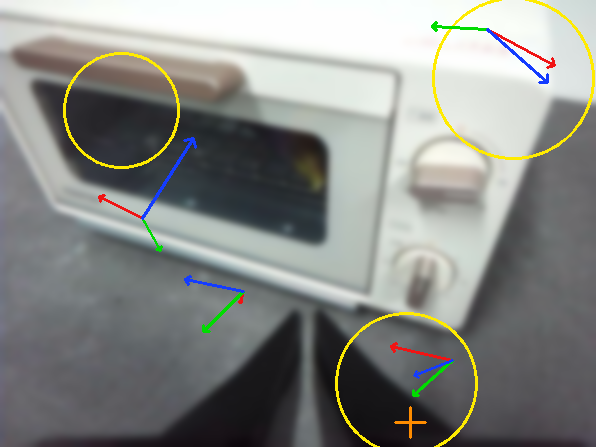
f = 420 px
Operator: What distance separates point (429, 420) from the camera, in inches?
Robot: 2.7 in
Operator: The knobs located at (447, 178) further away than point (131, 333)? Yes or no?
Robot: No
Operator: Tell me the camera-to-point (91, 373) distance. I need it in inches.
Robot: 11.5 in
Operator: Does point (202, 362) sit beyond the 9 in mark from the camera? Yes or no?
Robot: Yes
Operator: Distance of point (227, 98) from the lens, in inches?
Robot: 9.2 in
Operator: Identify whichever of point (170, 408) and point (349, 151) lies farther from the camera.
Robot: Point (170, 408)
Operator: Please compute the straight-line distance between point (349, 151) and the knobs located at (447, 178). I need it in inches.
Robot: 2.2 in
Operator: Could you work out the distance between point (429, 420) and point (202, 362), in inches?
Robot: 10.1 in
